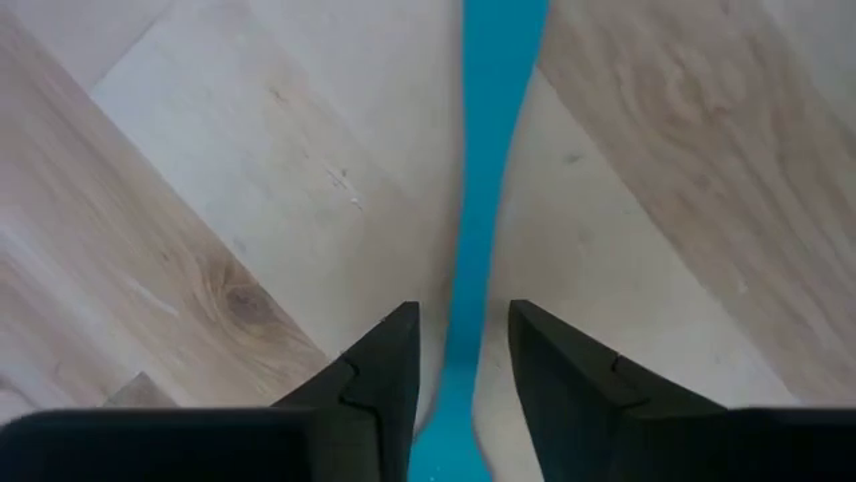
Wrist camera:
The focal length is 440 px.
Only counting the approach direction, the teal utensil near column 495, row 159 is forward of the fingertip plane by 0.3 inches.
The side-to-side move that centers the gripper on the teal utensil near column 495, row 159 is 0.2 inches right.
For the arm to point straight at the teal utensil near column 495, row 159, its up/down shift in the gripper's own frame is 1.5 inches up.
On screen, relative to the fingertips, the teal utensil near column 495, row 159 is higher.
